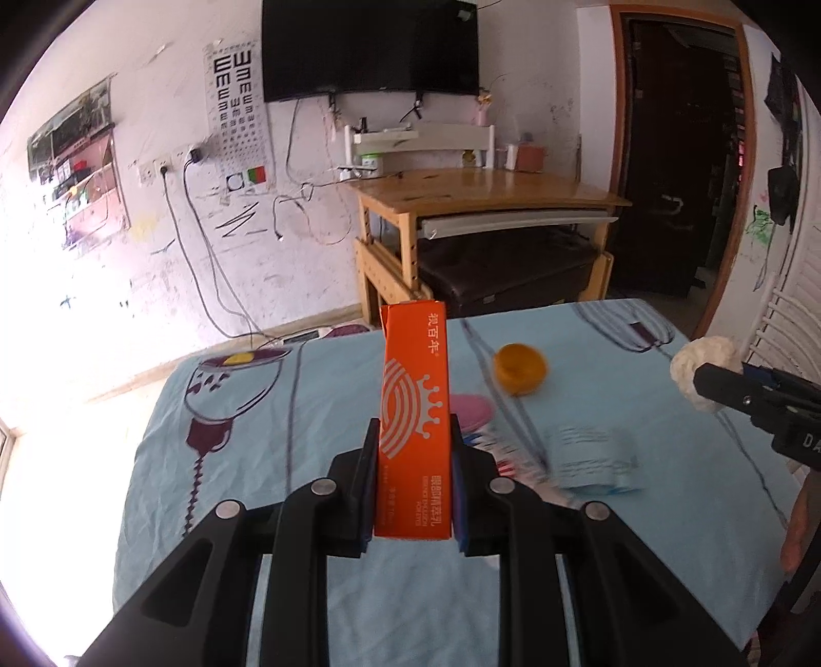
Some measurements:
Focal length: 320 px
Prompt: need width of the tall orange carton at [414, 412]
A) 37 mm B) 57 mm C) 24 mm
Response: C

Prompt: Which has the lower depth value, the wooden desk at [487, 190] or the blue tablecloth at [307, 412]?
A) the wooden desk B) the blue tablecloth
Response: B

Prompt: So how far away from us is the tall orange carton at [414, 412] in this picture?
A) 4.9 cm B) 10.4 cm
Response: B

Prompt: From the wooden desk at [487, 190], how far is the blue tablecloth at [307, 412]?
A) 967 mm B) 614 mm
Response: A

